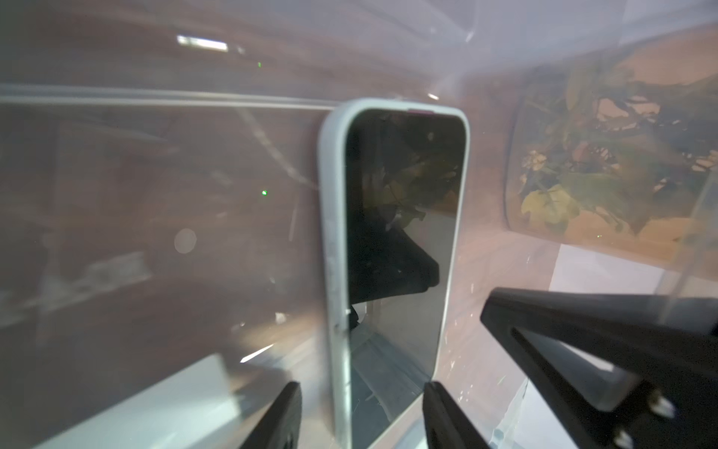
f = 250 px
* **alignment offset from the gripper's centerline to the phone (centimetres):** right: 1, up: 7
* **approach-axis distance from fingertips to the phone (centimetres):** 4
